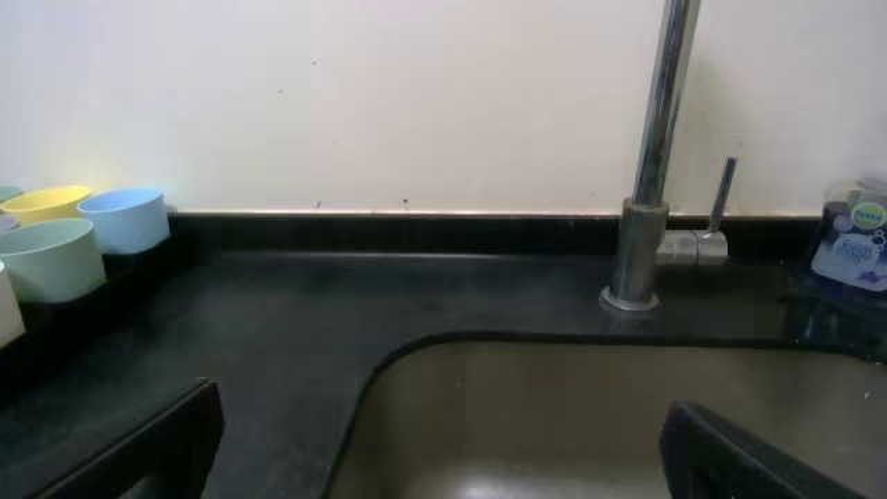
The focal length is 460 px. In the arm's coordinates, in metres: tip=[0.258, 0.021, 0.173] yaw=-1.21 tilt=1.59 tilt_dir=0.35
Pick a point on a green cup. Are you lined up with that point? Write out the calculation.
Green cup: pixel (50, 255)
Where the gripper would land if it went straight down: below the picture
Gap right in the picture ~ -0.328 m
Gap up in the picture ~ 0.250 m
Picture right, in the arm's axes = (cos(yaw), sin(yaw)) = (cos(-1.21), sin(-1.21)) = (0.353, -0.936)
Picture up, in the arm's axes = (-sin(yaw), cos(yaw)) = (0.936, 0.353)
Move = gap right * picture right + gap up * picture up = -0.328 * (0.353, -0.936) + 0.250 * (0.936, 0.353) = (0.118, 0.395) m
New position = tip + move = (0.258, 0.021) + (0.118, 0.395) = (0.376, 0.416) m
Distance to move = sqrt(0.118**2 + 0.395**2) = 0.412 m
Lined up (within 0.02 m)? 0.412 >= 0.02, so no
